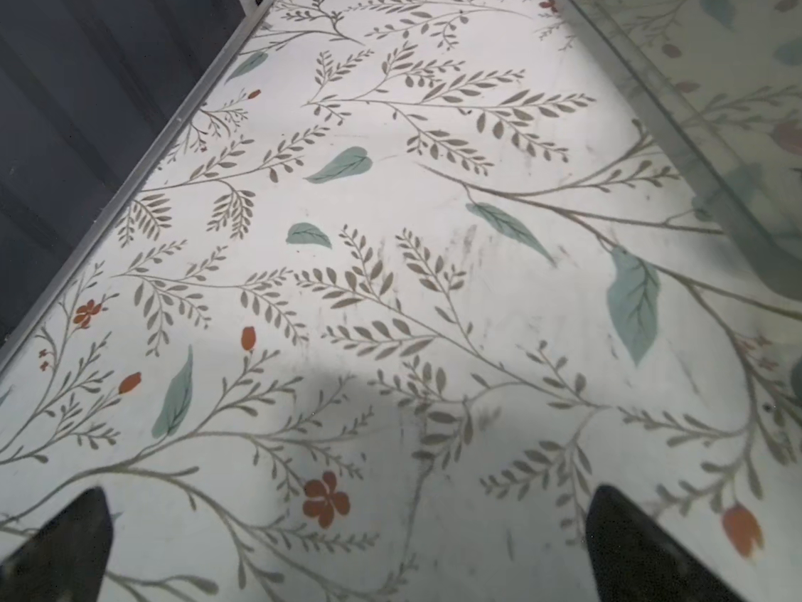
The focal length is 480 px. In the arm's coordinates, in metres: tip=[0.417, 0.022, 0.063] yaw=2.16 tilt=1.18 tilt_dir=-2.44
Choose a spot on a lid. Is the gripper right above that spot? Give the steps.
Lid: pixel (772, 73)
Going straight down, the gripper lands at: (392, 555)
Error right in the image ≈ 0.163 m
Error up in the image ≈ 0.146 m
Image right, in the arm's axes = (cos(yaw), sin(yaw)) = (cos(2.16), sin(2.16)) = (-0.556, 0.831)
Image up, in the arm's axes = (-sin(yaw), cos(yaw)) = (-0.831, -0.556)
Move = error right * image right + error up * image up = 0.163 * (-0.556, 0.831) + 0.146 * (-0.831, -0.556) = (-0.212, 0.054) m
Goal = tip + move = (0.417, 0.022) + (-0.212, 0.054) = (0.205, 0.076) m
Length of the move = sqrt((-0.212)^2 + 0.054^2) = 0.219 m
Lined up (within 0.02 m)? 0.219 >= 0.02, so no
